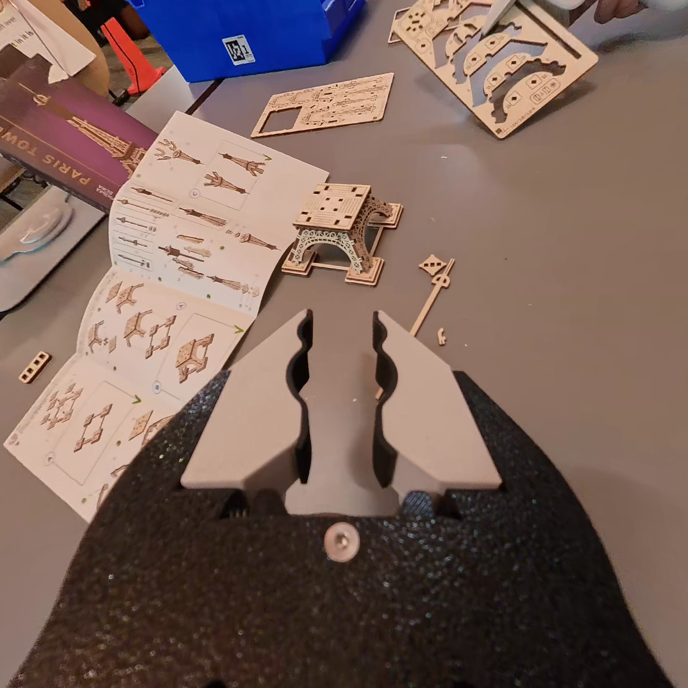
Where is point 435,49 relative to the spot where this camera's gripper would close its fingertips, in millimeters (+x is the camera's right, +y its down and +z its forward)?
(101, -311, 166)

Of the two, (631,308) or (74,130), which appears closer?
(631,308)

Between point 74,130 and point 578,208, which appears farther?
point 74,130

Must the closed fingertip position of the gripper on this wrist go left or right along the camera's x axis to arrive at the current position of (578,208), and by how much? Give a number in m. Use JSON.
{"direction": "right", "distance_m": 0.169}

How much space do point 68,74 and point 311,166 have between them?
0.744ft

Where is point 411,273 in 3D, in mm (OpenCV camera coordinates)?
(51, -53, 219)

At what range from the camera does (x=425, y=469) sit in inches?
2.59

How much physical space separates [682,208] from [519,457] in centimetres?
24.7

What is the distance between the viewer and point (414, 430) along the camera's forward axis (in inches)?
2.95

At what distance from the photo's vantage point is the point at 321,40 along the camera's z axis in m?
0.37

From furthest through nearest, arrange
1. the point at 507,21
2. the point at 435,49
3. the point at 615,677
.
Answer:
the point at 435,49
the point at 507,21
the point at 615,677

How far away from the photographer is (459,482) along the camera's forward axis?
6.3 cm

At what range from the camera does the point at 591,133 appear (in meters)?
0.23

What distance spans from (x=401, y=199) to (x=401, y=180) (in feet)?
0.08

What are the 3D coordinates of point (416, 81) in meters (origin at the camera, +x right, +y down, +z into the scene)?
(0.082, -0.298, 0.327)

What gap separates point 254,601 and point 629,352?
212 millimetres

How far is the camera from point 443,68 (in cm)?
27.0

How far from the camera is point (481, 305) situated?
0.639 feet

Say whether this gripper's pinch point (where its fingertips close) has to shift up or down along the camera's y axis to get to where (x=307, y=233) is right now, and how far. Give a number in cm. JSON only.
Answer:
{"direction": "up", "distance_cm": 7.0}

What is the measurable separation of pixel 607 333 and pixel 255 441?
20.3cm

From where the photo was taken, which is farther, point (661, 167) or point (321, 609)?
point (661, 167)

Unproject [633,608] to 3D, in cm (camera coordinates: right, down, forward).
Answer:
(12.1, 11.1, 12.1)

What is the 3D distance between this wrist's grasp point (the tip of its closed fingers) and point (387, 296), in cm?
7.3

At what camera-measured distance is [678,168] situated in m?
0.20

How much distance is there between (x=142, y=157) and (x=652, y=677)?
1.317ft

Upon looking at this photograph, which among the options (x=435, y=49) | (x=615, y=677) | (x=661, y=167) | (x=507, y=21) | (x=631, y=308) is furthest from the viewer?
(x=435, y=49)

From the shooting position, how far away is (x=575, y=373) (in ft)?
0.54
